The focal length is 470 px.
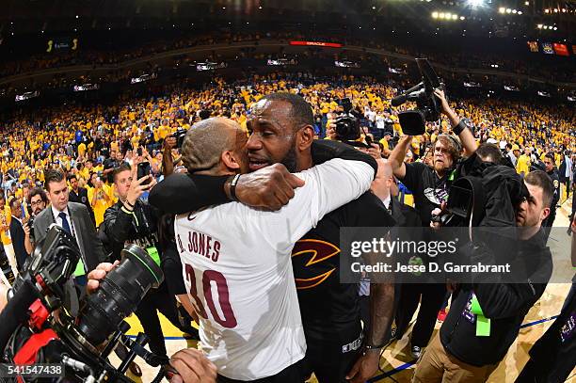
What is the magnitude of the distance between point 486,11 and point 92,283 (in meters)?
38.9

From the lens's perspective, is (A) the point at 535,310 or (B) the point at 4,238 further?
(B) the point at 4,238

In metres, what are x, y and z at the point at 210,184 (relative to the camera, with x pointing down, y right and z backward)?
(-0.02, -0.26, -1.59)

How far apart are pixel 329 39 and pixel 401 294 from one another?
3237 cm

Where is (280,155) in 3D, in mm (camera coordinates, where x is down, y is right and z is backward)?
(-136, -27, -1802)

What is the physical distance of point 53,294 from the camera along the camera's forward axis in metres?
1.07

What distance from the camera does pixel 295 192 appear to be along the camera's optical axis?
5.21ft

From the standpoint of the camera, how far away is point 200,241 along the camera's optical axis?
1620 millimetres

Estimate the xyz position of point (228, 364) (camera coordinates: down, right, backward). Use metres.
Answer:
(0.65, -0.23, -1.78)

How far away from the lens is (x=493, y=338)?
245cm

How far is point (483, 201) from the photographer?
236 centimetres

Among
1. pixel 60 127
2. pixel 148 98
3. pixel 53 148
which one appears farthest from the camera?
pixel 148 98

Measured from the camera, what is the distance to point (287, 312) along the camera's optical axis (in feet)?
5.74

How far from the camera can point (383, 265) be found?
7.76ft

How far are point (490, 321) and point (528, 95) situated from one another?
38.4 m

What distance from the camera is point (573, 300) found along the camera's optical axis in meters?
2.05

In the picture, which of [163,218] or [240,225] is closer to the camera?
[240,225]

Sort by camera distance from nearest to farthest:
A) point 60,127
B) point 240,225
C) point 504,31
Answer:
point 240,225, point 60,127, point 504,31

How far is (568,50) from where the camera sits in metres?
33.8

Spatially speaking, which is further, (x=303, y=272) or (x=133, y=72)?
(x=133, y=72)

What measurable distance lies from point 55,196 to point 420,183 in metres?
3.24

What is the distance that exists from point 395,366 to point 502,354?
1.45 metres

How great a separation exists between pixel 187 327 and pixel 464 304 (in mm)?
2749
